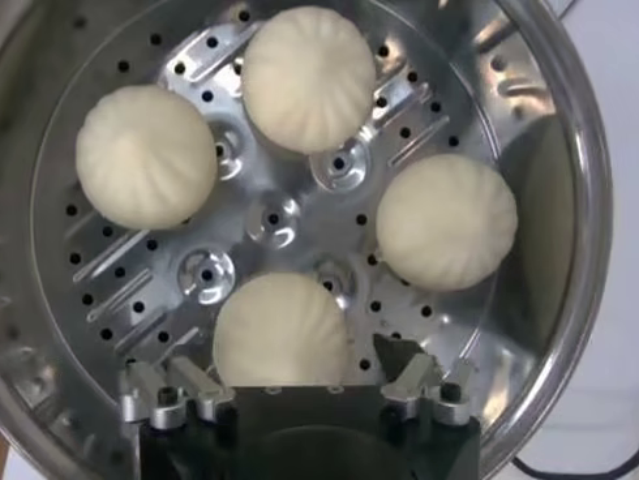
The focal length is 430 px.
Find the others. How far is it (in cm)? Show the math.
Position in the image: (146, 154)
Endpoints: (146, 85), (146, 228)
Apparent size = 228 - 85 = 143 px
Actual size ≈ 7.3 cm
Distance = focal length · actual size / apparent size = 430 · 7.3 / 143 = 22.0 cm
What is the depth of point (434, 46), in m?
0.249
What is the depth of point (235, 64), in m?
0.253
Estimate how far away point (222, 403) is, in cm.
14.7
